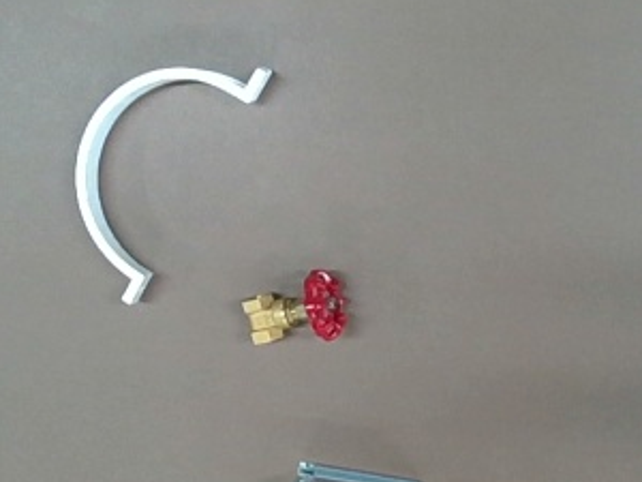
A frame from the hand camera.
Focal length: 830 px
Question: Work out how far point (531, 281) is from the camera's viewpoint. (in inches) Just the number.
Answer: 24.2

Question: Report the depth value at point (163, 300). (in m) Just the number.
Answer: 0.646

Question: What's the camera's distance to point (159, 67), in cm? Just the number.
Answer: 63.0

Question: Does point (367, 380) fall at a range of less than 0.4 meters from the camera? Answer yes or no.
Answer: No

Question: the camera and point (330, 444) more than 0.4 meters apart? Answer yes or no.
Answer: Yes

